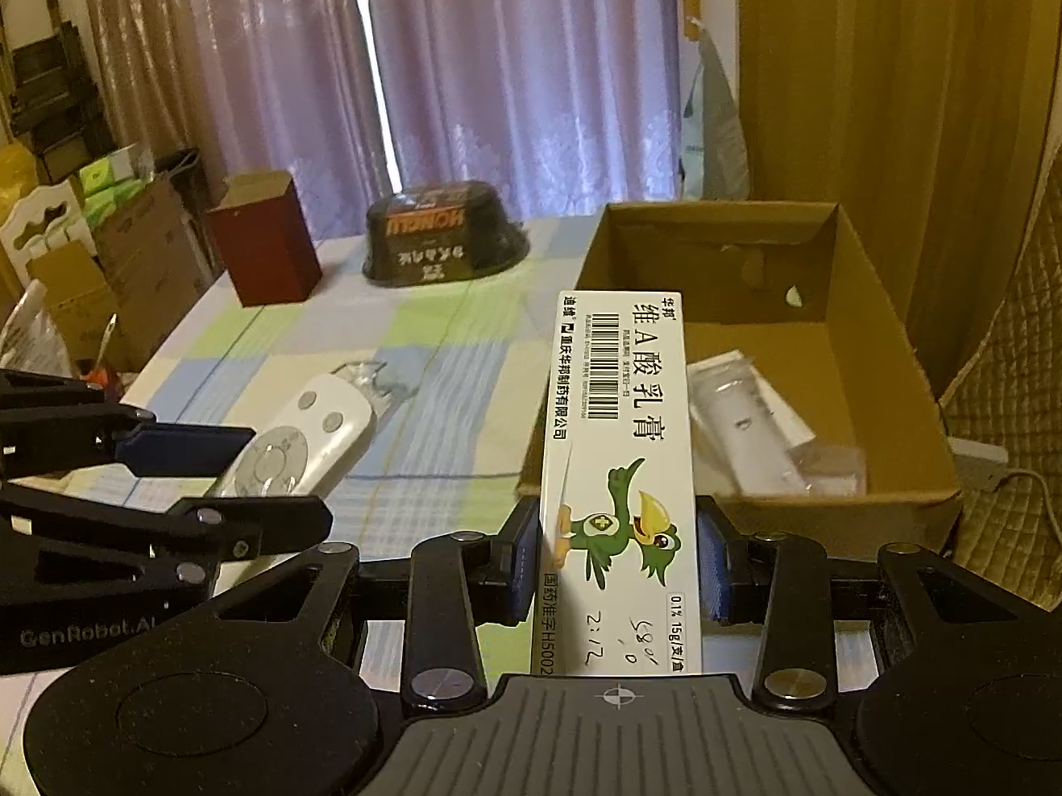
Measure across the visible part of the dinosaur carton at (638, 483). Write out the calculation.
True size ≈ 3.3 cm
Opposite edges: (542, 483), (692, 483)
Size in pixels = 692 - 542 = 150 px
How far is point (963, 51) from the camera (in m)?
0.638
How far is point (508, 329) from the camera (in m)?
0.599
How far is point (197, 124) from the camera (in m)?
1.432
